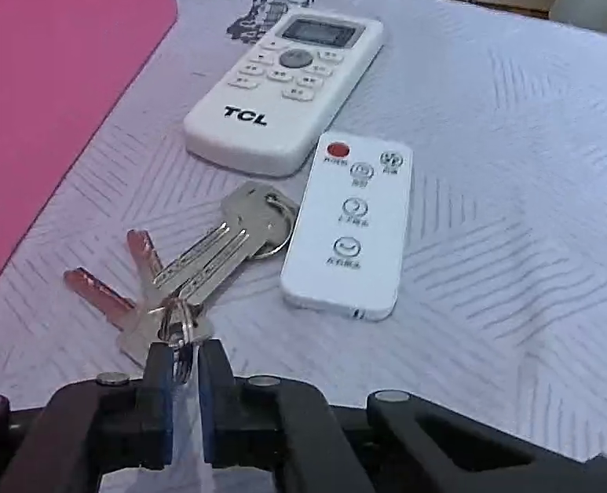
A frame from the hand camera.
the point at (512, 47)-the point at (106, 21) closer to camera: the point at (106, 21)
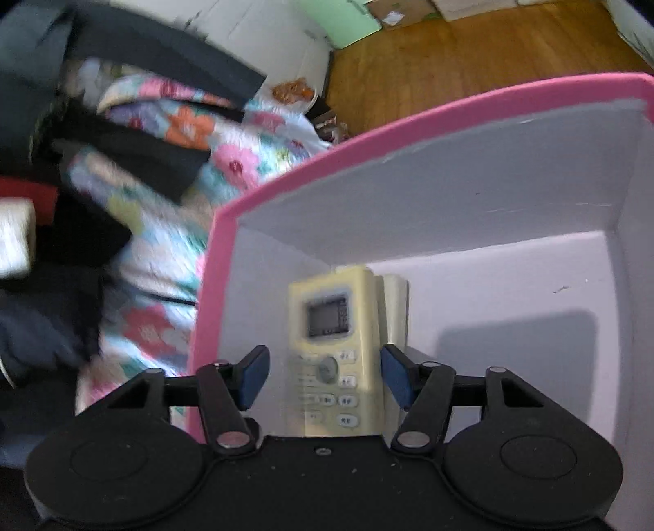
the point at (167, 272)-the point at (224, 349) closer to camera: the point at (224, 349)
